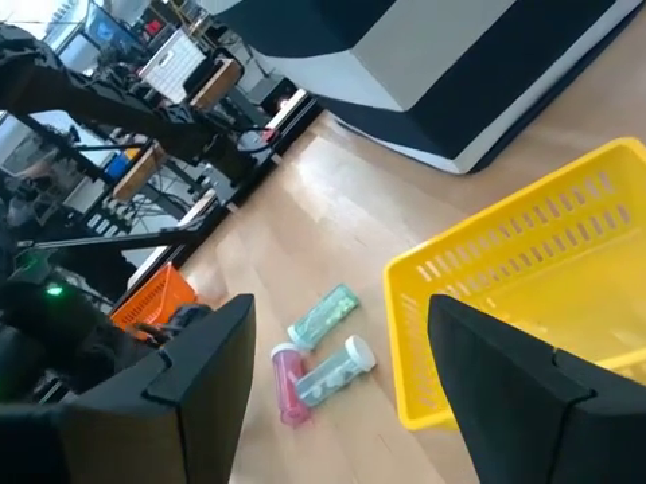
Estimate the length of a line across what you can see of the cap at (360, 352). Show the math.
Physical size: about 2.6 cm
Opposite edges: (350, 338), (371, 369)
Size in the image = sqrt((371 - 350)^2 + (369 - 338)^2) = 37 px
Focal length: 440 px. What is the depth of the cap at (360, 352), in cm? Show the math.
Depth = focal length * physical size / size in the image = 440 * 2.6 / 37 = 30.9 cm
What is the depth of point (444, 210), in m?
0.37
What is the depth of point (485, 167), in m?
0.36
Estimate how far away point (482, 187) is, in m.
0.35
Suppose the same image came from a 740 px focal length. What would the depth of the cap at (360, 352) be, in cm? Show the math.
Depth = focal length * physical size / size in the image = 740 * 2.6 / 37 = 52.0 cm
